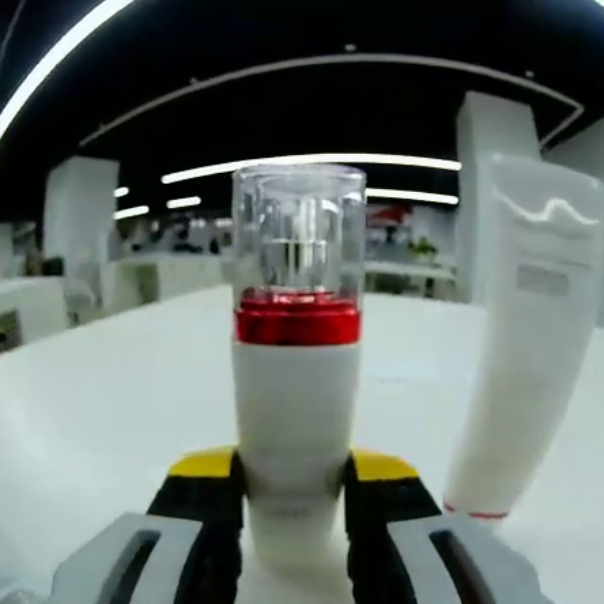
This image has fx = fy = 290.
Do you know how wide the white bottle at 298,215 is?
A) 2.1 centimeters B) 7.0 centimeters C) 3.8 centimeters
C
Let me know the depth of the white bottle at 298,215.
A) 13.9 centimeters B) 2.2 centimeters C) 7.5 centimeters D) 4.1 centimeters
C
